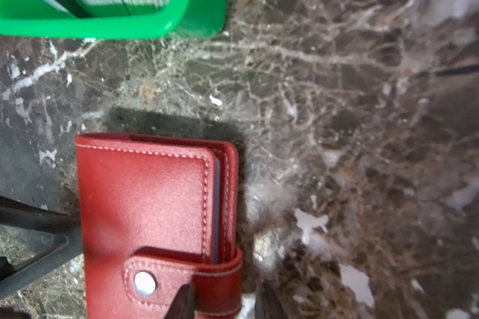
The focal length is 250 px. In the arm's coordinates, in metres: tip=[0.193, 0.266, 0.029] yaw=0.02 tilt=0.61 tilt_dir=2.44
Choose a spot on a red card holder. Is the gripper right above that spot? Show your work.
Red card holder: at (148, 180)
Spot straight below the gripper: (220, 296)
Error right in the picture ≈ -0.029 m
Error up in the picture ≈ 0.040 m
Picture right, in the arm's axes = (cos(yaw), sin(yaw)) = (cos(0.02), sin(0.02)) = (1.000, 0.020)
Picture up, in the arm's axes = (-sin(yaw), cos(yaw)) = (-0.020, 1.000)
Move = error right × picture right + error up × picture up = -0.029 × (1.000, 0.020) + 0.040 × (-0.020, 1.000) = (-0.030, 0.039) m
Goal = tip + move = (0.193, 0.266) + (-0.030, 0.039) = (0.163, 0.305) m
Length of the move = √((-0.030)² + 0.039²) = 0.049 m
Lined up (within 0.02 m)? 0.049 ≥ 0.02, so no
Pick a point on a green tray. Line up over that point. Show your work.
Green tray: at (21, 2)
Spot straight below the gripper: (220, 296)
Error right in the picture ≈ -0.081 m
Error up in the picture ≈ 0.108 m
Picture right, in the arm's axes = (cos(yaw), sin(yaw)) = (cos(0.02), sin(0.02)) = (1.000, 0.020)
Picture up, in the arm's axes = (-sin(yaw), cos(yaw)) = (-0.020, 1.000)
Move = error right × picture right + error up × picture up = -0.081 × (1.000, 0.020) + 0.108 × (-0.020, 1.000) = (-0.083, 0.106) m
Goal = tip + move = (0.193, 0.266) + (-0.083, 0.106) = (0.110, 0.372) m
Length of the move = √((-0.083)² + 0.106²) = 0.135 m
Lined up before moving (within 0.02 m)? 0.135 ≥ 0.02, so no
